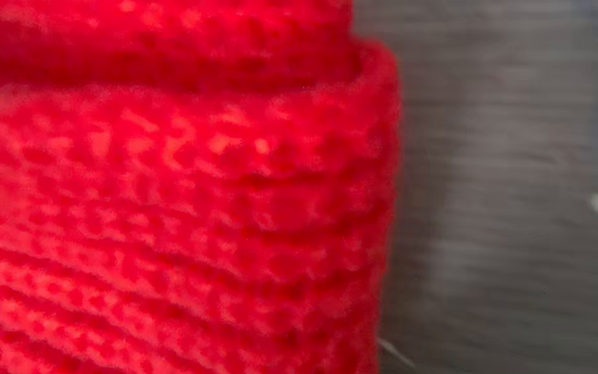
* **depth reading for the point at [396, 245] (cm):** 8.5
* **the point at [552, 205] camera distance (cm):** 6.8
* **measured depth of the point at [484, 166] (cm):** 7.1
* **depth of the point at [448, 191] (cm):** 7.6
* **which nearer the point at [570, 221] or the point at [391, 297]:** point at [570, 221]
